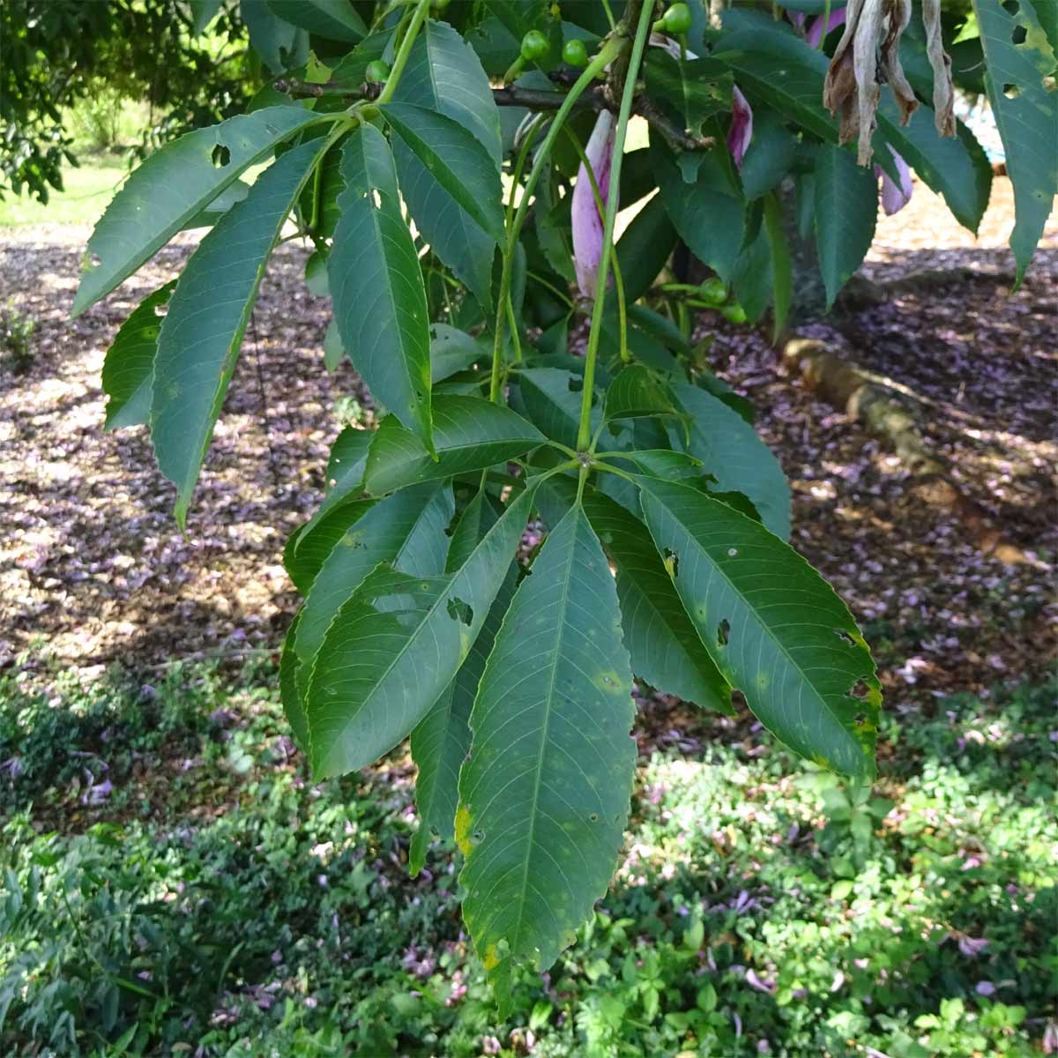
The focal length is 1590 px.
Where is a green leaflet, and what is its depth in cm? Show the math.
Location: (545, 758)
Endpoints: (502, 1012), (578, 509)
Span in the image = √((578 - 502)² + (1012 - 509)²) = 509 px
Physical span ≈ 14.6 cm
Depth = focal length · physical span / span in the image = 1590 · 14.6 / 509 = 45.6 cm
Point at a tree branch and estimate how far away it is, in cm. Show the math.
Location: (519, 100)
Endpoints: (275, 81), (713, 138)
Span in the image = √((713 - 275)² + (138 - 81)²) = 442 px
Physical span ≈ 17.1 cm
Depth = focal length · physical span / span in the image = 1590 · 17.1 / 442 = 61.5 cm
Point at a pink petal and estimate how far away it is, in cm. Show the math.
Location: (587, 203)
Endpoints: (583, 294), (604, 110)
Span in the image = √((604 - 583)² + (294 - 110)²) = 185 px
Physical span ≈ 7.6 cm
Depth = focal length · physical span / span in the image = 1590 · 7.6 / 185 = 65.3 cm
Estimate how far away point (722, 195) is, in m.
0.649
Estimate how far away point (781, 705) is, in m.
0.477
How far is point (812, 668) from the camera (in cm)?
47.4
